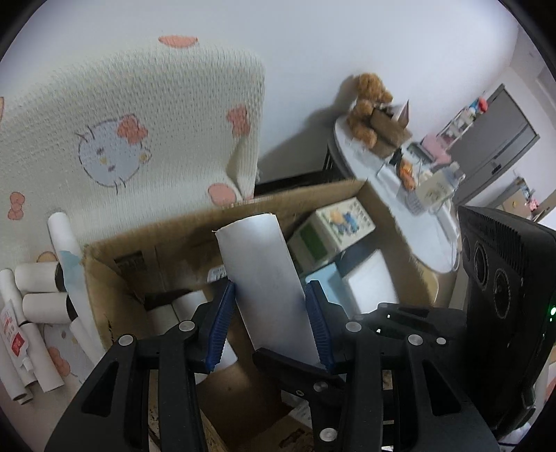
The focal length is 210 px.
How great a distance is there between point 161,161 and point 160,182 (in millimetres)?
46

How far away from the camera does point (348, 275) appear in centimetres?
21.7

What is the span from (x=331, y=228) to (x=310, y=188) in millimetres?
47

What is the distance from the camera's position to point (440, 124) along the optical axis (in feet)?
4.943

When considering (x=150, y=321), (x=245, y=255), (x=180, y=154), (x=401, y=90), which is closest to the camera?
(x=245, y=255)

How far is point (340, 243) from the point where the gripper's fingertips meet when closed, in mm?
103

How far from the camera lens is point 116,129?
0.191 m

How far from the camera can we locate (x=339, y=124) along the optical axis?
604 mm

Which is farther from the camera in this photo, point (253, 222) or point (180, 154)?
point (180, 154)

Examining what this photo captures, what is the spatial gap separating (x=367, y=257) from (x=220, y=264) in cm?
16.8

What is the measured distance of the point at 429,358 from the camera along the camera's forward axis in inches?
2.10

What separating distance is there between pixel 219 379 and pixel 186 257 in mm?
190

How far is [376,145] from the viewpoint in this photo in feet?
1.861

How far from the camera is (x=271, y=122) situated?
0.554 meters

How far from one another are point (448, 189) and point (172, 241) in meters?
0.622

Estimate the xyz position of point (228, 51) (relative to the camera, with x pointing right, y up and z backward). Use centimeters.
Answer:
(-6.0, 23.5, -20.1)

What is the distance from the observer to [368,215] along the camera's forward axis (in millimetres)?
260

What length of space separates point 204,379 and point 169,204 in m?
0.276

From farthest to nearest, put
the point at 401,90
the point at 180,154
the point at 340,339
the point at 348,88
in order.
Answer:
the point at 401,90 → the point at 348,88 → the point at 180,154 → the point at 340,339

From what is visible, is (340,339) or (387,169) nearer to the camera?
(340,339)

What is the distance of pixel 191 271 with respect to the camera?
191 mm

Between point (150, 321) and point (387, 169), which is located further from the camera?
point (387, 169)

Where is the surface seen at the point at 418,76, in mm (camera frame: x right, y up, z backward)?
(665, 716, -619)

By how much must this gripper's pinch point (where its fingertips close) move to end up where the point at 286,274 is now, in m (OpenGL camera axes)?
(0.007, 0.010, 0.009)

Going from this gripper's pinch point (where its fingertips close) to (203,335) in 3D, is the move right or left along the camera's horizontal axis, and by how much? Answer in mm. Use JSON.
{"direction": "left", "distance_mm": 29}

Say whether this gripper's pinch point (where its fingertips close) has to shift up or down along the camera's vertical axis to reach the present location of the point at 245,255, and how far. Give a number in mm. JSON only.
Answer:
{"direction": "up", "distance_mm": 22}

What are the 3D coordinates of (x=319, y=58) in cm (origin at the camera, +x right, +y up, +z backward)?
(11.2, 43.3, -39.9)
